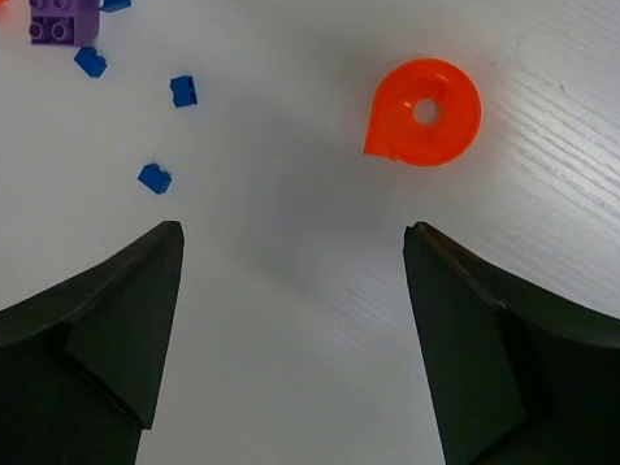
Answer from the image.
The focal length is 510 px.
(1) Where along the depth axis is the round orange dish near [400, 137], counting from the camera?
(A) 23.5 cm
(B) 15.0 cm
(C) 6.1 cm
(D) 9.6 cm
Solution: (A) 23.5 cm
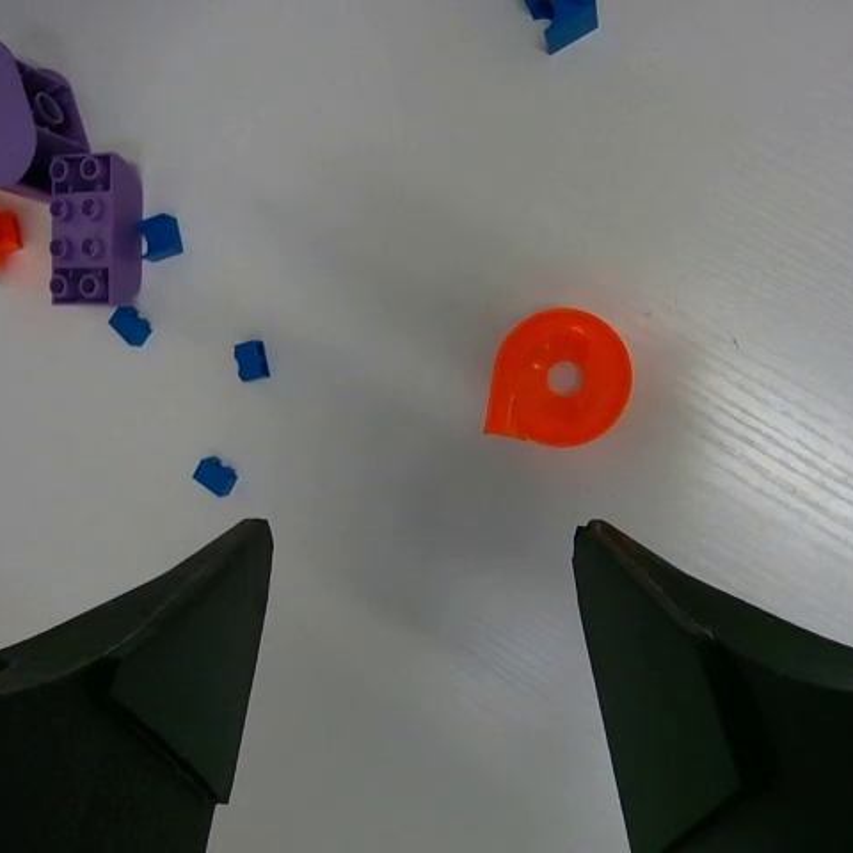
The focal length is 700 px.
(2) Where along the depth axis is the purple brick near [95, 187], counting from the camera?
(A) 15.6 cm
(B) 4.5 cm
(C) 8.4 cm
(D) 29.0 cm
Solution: (D) 29.0 cm
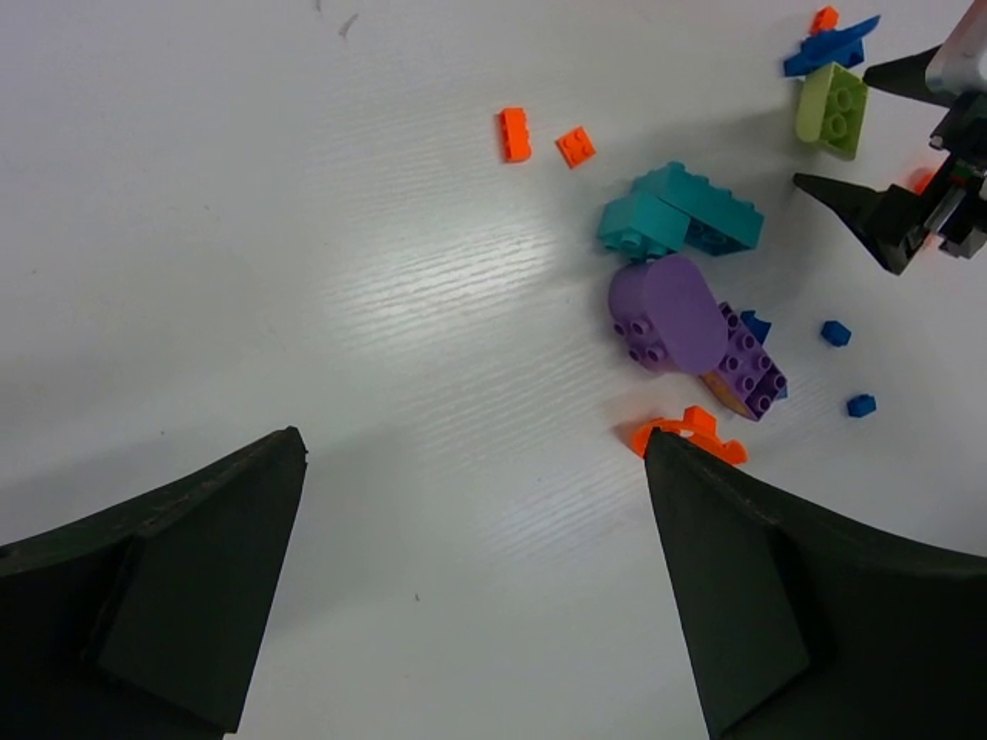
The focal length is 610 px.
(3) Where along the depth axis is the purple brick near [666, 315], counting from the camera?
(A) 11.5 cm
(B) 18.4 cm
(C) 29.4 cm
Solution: (C) 29.4 cm
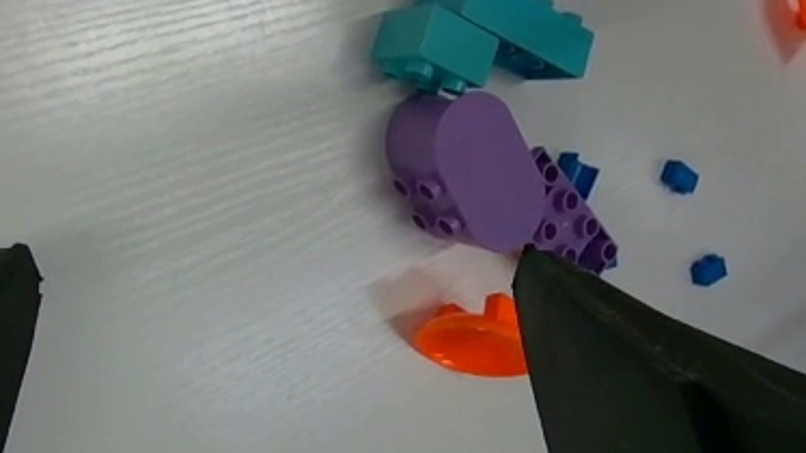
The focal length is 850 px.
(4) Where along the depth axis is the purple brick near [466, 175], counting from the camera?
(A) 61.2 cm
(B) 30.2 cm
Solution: (B) 30.2 cm
